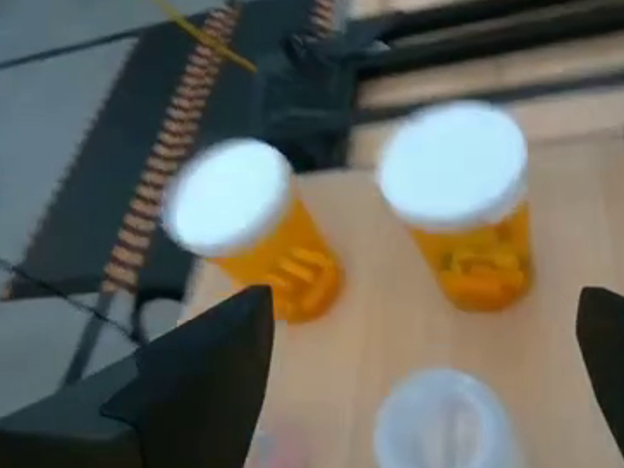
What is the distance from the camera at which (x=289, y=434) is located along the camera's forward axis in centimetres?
20.5

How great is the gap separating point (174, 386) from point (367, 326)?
15.2cm

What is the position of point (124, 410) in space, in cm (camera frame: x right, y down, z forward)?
(-2.1, 2.0, 6.6)

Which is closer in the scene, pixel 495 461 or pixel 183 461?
pixel 183 461

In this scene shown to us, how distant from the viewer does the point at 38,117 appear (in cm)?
257.8

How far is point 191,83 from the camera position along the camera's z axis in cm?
225.3

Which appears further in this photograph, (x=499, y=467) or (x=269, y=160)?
(x=269, y=160)

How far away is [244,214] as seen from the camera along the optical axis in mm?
185

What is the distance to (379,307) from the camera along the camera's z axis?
8.66 inches

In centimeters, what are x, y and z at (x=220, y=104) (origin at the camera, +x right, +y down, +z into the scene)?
(-33.0, -48.0, 209.4)

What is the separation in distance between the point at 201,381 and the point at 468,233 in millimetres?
105

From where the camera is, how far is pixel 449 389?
0.13m

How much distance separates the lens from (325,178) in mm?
273

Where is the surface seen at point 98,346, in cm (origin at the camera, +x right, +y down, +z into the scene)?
(-59.6, 31.7, 165.2)

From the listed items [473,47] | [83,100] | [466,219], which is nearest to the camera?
[466,219]

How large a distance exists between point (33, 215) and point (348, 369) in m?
2.20

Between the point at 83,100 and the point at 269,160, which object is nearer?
the point at 269,160

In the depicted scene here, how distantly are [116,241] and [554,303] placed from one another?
6.022 feet

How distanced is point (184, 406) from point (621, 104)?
0.43 m

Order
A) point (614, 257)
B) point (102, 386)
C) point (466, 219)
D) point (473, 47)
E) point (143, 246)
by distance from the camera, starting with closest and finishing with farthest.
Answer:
point (102, 386)
point (466, 219)
point (614, 257)
point (473, 47)
point (143, 246)

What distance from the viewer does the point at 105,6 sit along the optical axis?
3013 millimetres

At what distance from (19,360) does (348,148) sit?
160.7 cm

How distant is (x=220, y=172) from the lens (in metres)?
0.20
